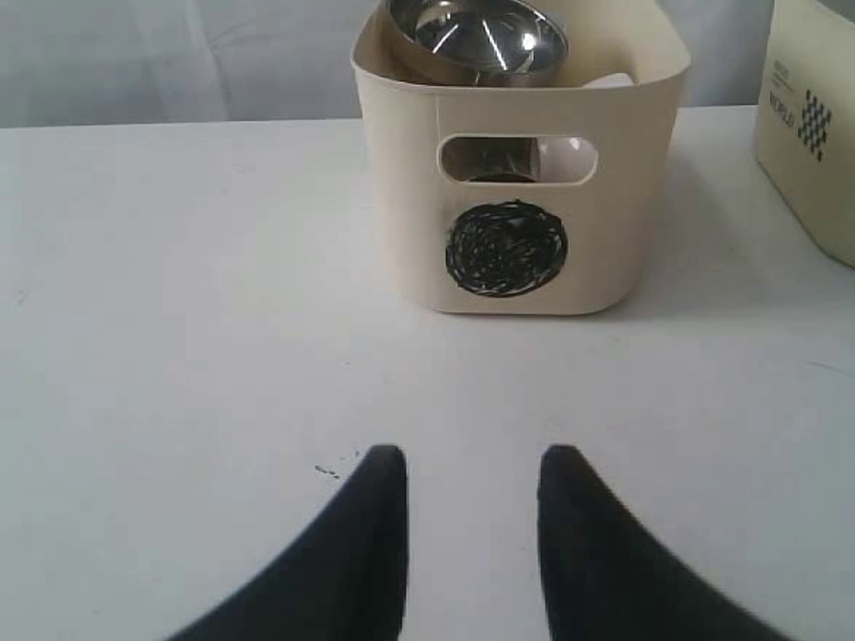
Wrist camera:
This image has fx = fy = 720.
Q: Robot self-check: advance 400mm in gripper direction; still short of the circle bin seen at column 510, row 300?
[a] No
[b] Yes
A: a
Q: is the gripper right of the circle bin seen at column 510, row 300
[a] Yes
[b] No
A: b
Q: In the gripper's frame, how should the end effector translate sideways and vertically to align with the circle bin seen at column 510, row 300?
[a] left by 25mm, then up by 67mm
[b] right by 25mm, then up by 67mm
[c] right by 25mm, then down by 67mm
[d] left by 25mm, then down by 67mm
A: c
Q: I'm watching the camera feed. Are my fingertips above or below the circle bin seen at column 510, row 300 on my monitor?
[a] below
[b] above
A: a
